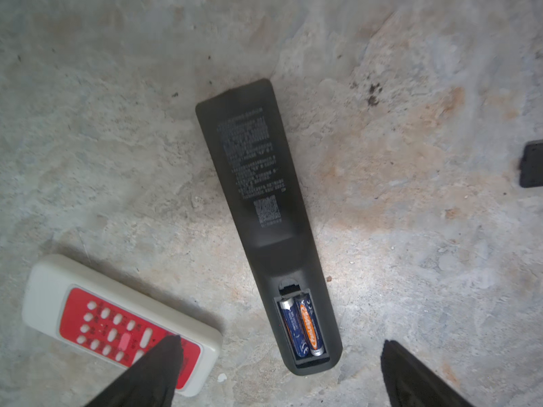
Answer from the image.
Compare the depth of pixel column 181, row 67 and pixel column 252, row 365. Which is farther?
=> pixel column 252, row 365
Compare the depth of pixel column 272, row 116 and pixel column 236, row 268. Which is farther?
=> pixel column 236, row 268
Say the depth of pixel column 41, row 280.
=> ~15.2 cm
How far off is pixel column 364, row 307 from whoever took this picture?
=> ~15.9 cm
Work out how far pixel column 230, row 261 is from the camera's viewpoint.
=> ~15.9 cm
Distance, pixel column 181, row 67 to pixel column 364, row 307?
=> ~18.7 cm
Please estimate how far pixel column 272, row 116 lies from pixel column 252, row 365.
=> ~17.2 cm
